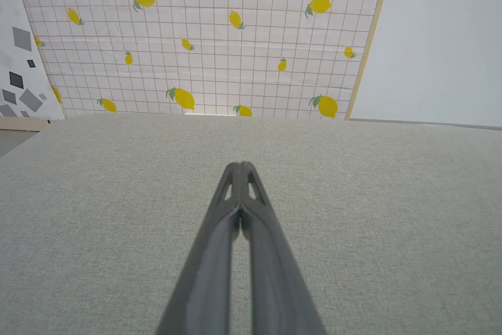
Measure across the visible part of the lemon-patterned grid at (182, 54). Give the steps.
True span ≈ 125.6 cm
Endpoints: (41, 54), (363, 54)
Span in the image = 363 − 41 = 322 px
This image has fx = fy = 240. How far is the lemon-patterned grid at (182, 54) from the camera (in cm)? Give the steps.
Distance from the camera = focal length × true span / span in the image = 240 × 125.6 / 322 = 93.6 cm
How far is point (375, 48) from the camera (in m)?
0.986
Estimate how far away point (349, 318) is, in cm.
17.9
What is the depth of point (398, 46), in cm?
97.8
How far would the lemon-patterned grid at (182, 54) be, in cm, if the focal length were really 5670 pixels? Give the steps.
Distance from the camera = focal length × true span / span in the image = 5670 × 125.6 / 322 = 2211.7 cm
